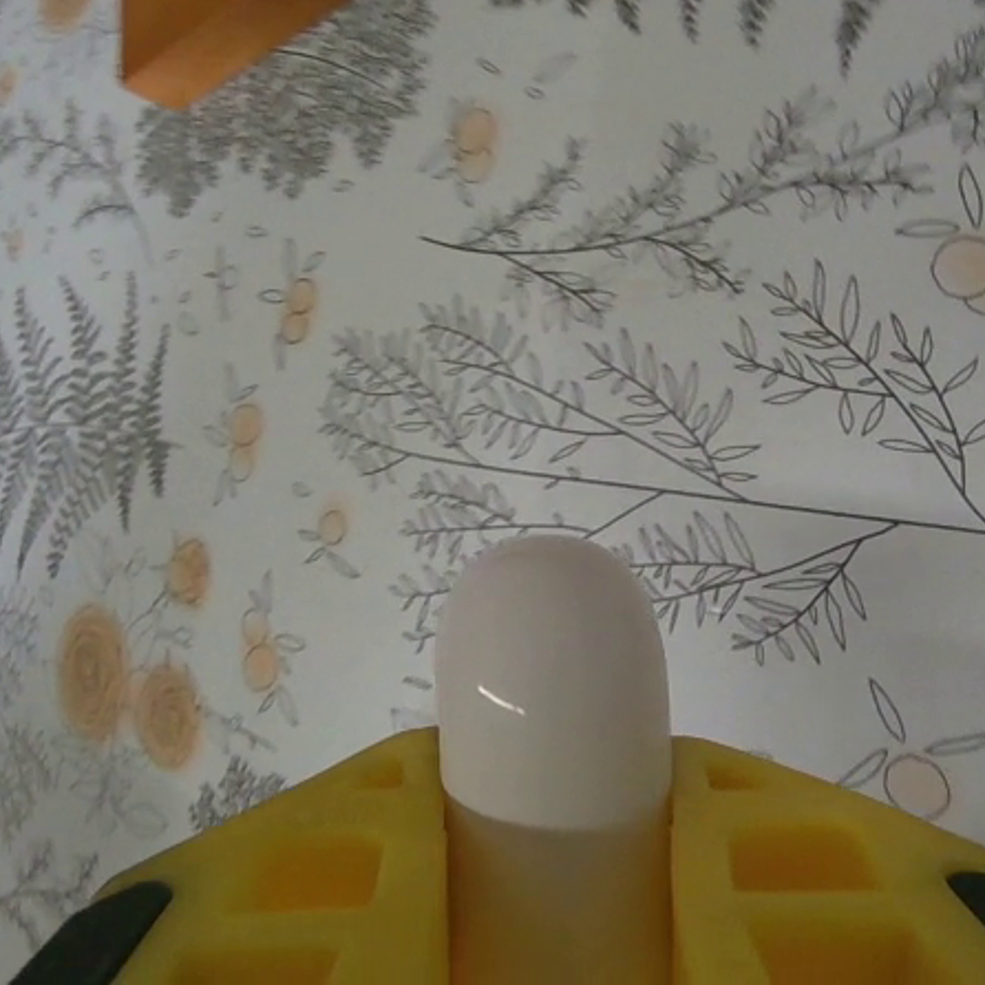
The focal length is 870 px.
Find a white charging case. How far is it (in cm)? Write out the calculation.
Position in the image: (553, 676)
Edges: (440, 760), (672, 760)
Apparent size = 672 - 440 = 232 px
Actual size ~ 2.1 cm
Depth = focal length * actual size / apparent size = 870 * 2.1 / 232 = 7.9 cm
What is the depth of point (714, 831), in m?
0.070
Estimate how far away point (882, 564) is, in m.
0.132
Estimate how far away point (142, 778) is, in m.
0.238
